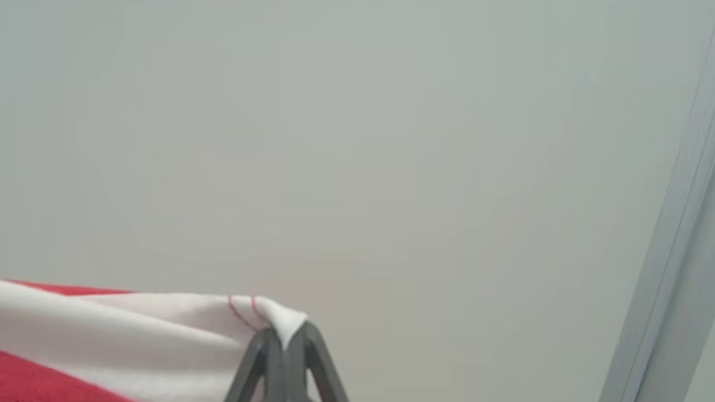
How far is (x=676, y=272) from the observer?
0.408 metres

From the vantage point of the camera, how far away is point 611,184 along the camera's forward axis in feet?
1.353

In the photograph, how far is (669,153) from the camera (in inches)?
16.21

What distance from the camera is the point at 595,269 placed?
1.351 feet

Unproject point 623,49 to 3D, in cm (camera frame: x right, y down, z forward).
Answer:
(18.3, -10.3, 41.6)

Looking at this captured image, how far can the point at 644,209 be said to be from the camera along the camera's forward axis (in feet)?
1.347

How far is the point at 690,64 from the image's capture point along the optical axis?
1.350ft

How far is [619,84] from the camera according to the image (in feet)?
1.362

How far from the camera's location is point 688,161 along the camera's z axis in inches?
16.15

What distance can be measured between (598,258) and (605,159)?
0.234ft

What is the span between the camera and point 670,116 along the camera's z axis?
412 millimetres

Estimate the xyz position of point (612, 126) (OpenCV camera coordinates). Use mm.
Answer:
(179, -50, 415)

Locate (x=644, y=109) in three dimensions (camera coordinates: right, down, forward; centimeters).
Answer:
(19.9, -6.1, 41.3)
